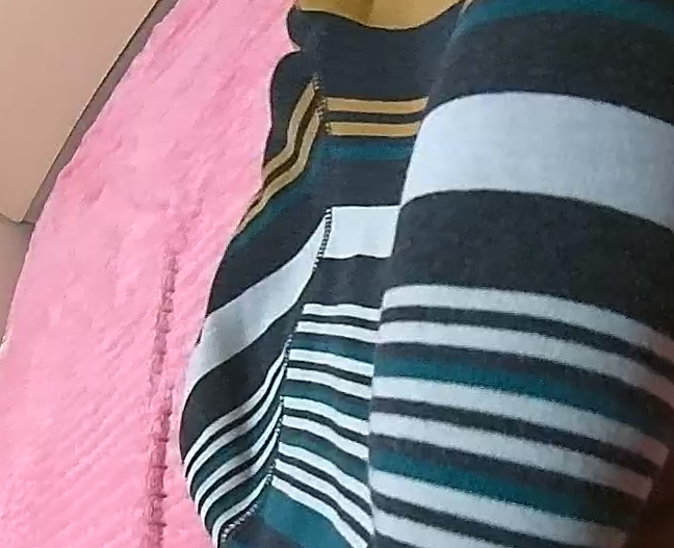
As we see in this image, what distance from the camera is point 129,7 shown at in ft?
3.661

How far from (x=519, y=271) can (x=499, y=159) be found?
0.80 inches

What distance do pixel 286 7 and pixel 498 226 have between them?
54.8 centimetres

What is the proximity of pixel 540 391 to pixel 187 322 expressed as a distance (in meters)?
0.428

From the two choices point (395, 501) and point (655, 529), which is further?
point (655, 529)

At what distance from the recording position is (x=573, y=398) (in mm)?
111

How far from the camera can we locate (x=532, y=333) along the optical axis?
0.377 feet

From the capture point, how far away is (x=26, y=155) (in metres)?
1.364

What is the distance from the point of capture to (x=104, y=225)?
2.924ft

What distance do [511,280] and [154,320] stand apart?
0.497m

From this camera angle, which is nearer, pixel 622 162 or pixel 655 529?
pixel 622 162

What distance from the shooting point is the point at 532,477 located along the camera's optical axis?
0.110 metres

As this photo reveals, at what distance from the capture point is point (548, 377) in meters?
0.113

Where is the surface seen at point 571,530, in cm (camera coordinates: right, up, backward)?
(3.5, -3.8, -10.8)

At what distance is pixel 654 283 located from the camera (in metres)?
0.115

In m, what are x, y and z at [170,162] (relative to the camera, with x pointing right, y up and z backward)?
(-0.161, 0.109, -0.733)

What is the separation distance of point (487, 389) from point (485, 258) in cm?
2.1

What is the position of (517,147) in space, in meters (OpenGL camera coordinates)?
(0.029, 0.021, -0.126)

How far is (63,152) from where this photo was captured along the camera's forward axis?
53.09 inches

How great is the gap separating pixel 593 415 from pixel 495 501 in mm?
20
